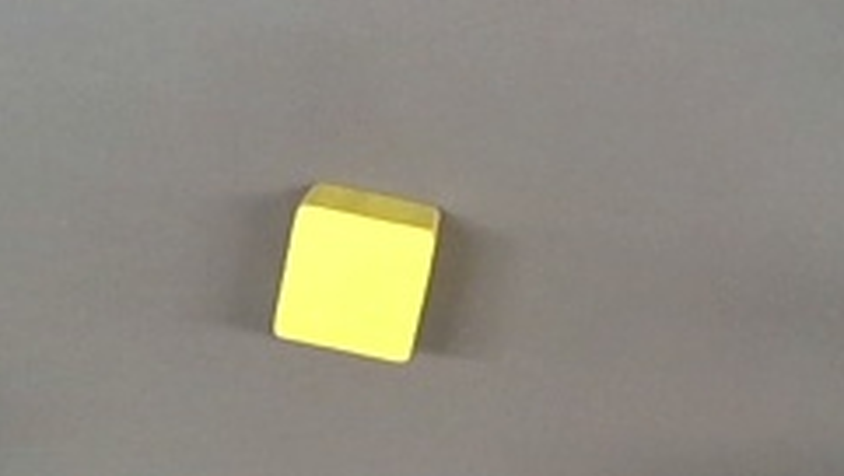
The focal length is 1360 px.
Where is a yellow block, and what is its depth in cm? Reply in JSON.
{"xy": [355, 278], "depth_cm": 47.6}
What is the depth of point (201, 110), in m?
0.514
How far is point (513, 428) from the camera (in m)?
0.536
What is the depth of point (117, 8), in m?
0.507
